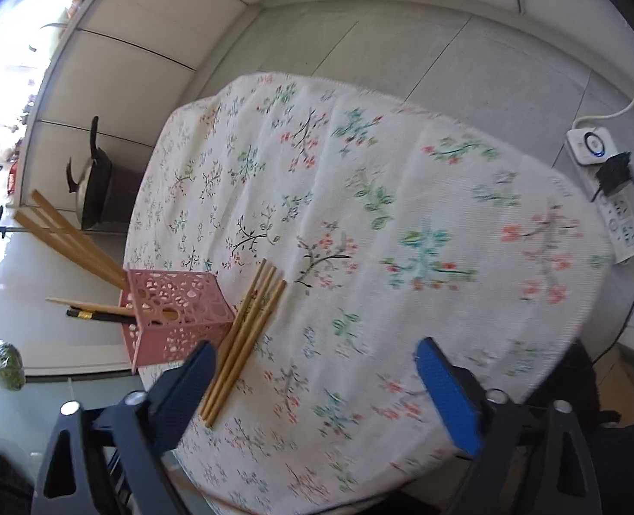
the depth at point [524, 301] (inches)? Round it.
About 4 in.
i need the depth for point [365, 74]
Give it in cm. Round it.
Its depth is about 49 cm.
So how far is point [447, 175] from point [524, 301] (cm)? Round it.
Straight line: 9 cm.
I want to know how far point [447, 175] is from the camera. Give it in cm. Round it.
Around 14 cm.
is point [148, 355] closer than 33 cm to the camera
yes
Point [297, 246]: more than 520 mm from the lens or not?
no
